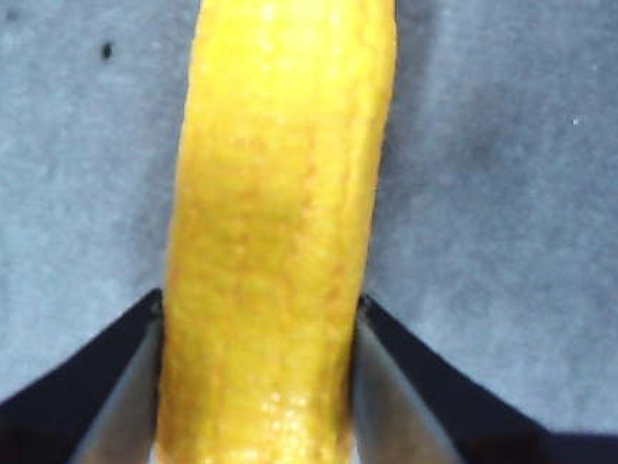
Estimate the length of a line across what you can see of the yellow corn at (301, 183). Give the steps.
Actual size ≈ 3.6 cm
Endpoints: (177, 169), (374, 192)
Size in pixels = √((374 − 177)² + (192 − 169)²) = 198 px
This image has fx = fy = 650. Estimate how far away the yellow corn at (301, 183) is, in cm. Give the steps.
Distance from the camera = focal length × actual size ÷ size in pixels = 650 × 3.6 ÷ 198 = 11.8 cm
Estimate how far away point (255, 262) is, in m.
0.109
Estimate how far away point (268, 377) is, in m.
0.110
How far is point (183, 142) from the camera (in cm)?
12.0
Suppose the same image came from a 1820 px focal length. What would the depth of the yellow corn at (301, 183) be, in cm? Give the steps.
Distance from the camera = focal length × actual size ÷ size in pixels = 1820 × 3.6 ÷ 198 = 33.1 cm
